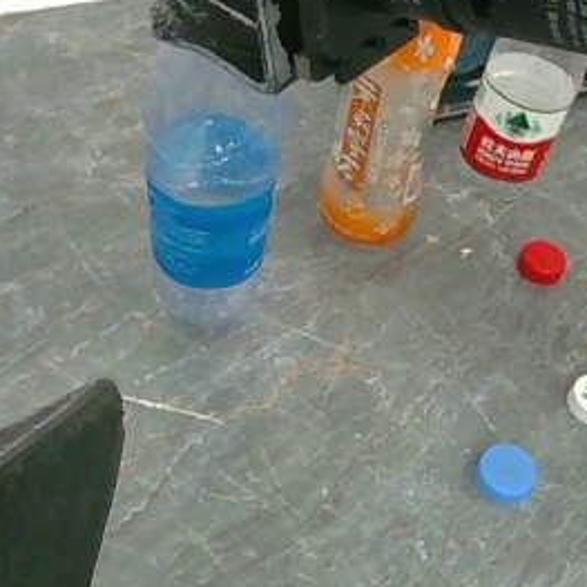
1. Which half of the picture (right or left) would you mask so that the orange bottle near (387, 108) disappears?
Right
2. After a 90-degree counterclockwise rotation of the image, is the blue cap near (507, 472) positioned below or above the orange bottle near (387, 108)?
Above
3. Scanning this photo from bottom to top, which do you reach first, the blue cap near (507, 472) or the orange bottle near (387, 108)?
The blue cap
